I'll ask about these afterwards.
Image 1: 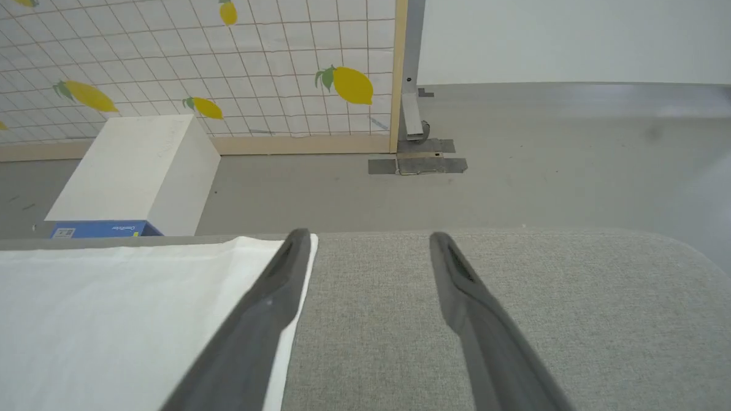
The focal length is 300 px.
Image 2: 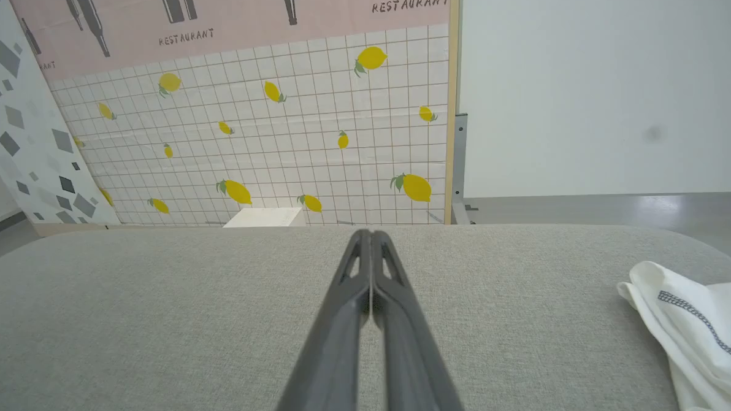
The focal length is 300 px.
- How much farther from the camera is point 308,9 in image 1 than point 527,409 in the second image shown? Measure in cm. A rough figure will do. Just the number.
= 33
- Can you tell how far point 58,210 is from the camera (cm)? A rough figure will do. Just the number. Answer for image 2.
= 120
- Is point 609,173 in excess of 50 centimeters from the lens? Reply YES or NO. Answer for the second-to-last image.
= YES.
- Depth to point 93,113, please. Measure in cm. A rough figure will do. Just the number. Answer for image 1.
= 69
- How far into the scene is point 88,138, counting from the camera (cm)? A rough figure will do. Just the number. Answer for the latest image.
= 101
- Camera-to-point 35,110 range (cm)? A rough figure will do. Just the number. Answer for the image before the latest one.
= 68
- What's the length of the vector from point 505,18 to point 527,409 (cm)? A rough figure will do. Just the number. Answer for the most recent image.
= 95
